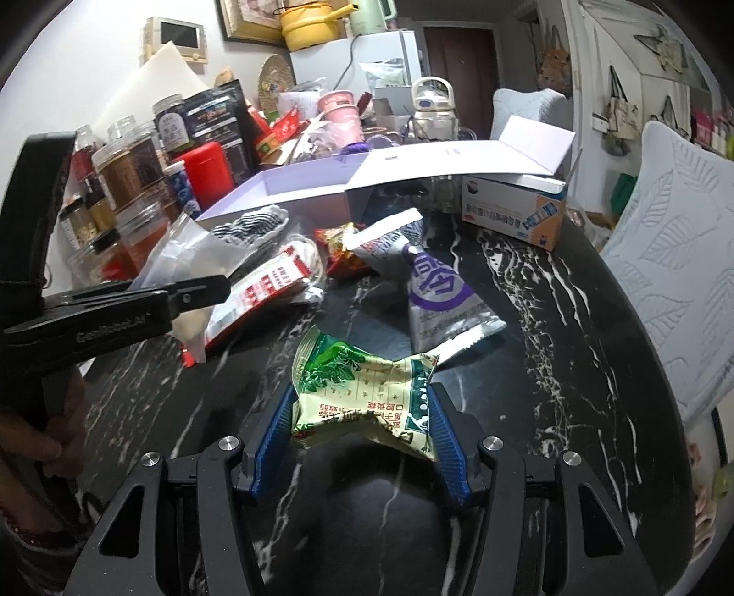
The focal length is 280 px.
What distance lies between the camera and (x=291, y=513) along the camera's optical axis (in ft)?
0.389

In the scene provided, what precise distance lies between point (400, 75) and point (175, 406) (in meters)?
0.931

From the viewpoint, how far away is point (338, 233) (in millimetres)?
264

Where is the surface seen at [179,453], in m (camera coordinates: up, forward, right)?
(-0.098, 0.149, -0.126)

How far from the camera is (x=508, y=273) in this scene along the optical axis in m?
0.232

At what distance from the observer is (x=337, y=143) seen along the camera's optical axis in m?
0.471

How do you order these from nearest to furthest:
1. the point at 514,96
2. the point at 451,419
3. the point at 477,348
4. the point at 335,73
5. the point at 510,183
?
the point at 451,419 < the point at 477,348 < the point at 510,183 < the point at 514,96 < the point at 335,73

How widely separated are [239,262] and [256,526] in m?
0.172

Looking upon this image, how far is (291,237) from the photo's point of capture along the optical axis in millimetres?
285

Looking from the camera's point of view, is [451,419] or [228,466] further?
[451,419]

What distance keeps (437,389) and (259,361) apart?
0.144 metres

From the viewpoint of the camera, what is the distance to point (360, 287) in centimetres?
24.8

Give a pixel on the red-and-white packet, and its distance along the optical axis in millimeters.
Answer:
(266,293), 221 millimeters

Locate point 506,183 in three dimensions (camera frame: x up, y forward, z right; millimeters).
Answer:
(134, 242, 150)

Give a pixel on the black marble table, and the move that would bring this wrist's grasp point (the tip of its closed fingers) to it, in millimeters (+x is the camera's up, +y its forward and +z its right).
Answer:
(550, 343), offset (14, 40, 134)

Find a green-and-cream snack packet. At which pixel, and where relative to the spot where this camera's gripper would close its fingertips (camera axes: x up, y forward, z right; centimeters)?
(362, 394), offset (0.2, -1.2, -0.1)

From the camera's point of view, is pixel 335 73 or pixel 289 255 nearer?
pixel 289 255

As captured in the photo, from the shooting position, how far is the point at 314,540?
4.20 inches

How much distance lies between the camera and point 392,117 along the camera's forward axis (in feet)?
1.848

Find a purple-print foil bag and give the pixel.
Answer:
[436,293]

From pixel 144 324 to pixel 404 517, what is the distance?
14.8 cm
